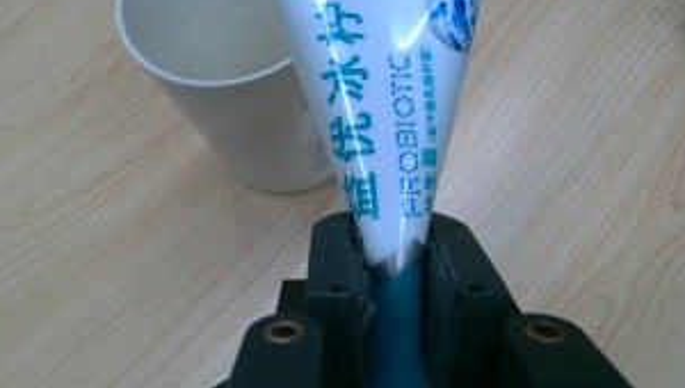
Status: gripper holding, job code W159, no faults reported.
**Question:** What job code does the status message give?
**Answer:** W159

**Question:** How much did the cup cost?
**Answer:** The photo doesn't show what the cup cost, so I can't tell.

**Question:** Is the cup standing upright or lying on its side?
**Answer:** It is standing upright.

**Question:** How far is the spot at pixel (665, 117) from me, looking through this camera (inches)? Number only.
**Answer:** 9.3

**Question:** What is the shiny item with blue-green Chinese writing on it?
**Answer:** It is a tube with the word "PROBIOTIC" on it, probably toothpaste.

